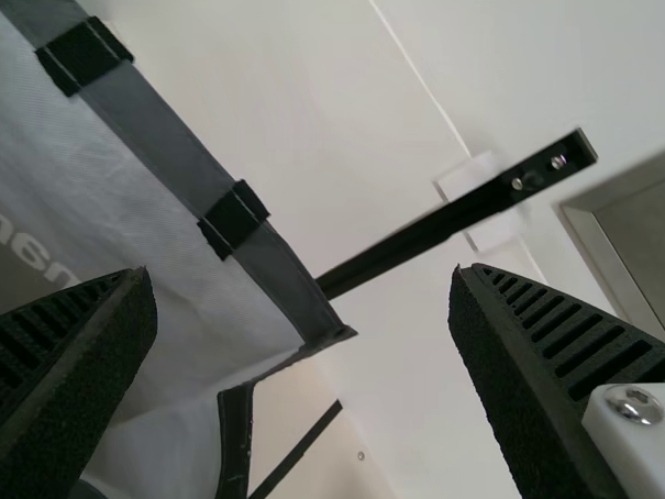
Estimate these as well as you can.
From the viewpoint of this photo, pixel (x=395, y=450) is 70.5 centimetres away.
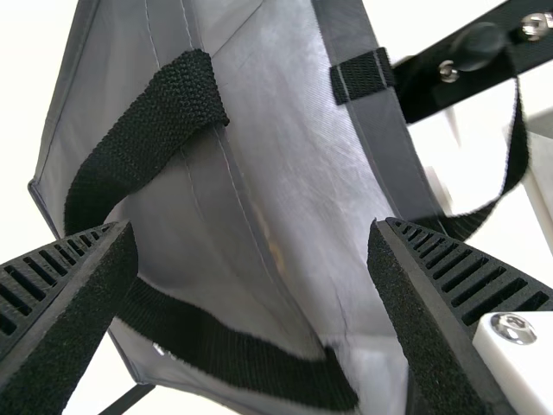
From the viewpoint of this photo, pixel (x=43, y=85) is 45.0 centimetres away.
